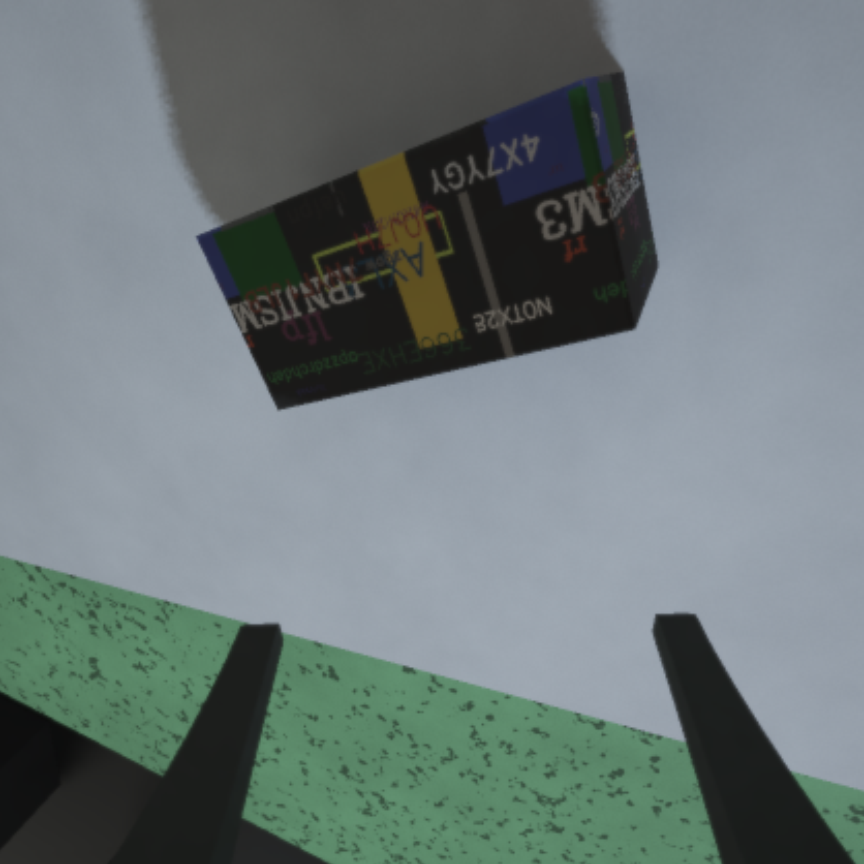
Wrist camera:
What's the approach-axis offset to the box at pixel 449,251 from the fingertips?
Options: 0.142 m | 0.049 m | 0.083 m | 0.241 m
0.049 m
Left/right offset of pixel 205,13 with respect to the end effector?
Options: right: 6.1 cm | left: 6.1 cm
left: 6.1 cm
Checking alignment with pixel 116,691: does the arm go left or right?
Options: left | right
left
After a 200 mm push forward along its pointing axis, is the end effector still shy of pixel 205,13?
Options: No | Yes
No
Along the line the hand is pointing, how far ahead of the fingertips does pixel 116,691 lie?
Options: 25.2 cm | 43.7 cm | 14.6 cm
14.6 cm
